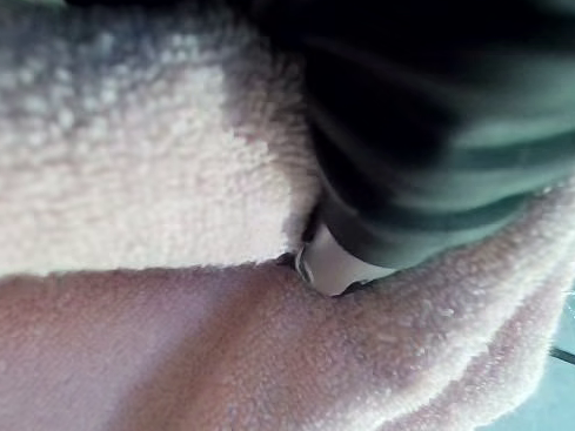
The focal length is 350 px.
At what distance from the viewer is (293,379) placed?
0.281 ft

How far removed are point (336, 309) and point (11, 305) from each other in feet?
0.294

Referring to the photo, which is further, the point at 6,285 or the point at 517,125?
the point at 6,285

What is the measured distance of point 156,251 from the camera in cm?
8.6

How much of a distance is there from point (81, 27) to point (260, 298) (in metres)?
0.070

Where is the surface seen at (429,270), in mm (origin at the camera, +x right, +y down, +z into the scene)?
(30, 12, 79)

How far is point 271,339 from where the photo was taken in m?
0.089

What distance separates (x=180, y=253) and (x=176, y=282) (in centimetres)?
1.2

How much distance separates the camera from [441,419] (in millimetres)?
99

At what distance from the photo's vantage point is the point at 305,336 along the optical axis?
0.285 feet

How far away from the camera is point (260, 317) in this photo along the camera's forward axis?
9.1 cm

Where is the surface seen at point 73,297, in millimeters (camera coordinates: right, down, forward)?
(-59, 23, 95)

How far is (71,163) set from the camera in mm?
69

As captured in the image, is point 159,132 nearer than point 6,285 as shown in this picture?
Yes

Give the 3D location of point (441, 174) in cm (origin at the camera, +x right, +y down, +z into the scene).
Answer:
(2.9, -0.8, 6.8)

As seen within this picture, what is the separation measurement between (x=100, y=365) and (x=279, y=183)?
7.2cm

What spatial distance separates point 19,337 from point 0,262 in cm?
3.6

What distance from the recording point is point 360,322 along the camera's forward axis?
8.3 centimetres

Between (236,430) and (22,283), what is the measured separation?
7.0 cm

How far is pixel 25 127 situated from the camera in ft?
0.214

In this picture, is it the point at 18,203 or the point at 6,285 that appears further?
the point at 6,285
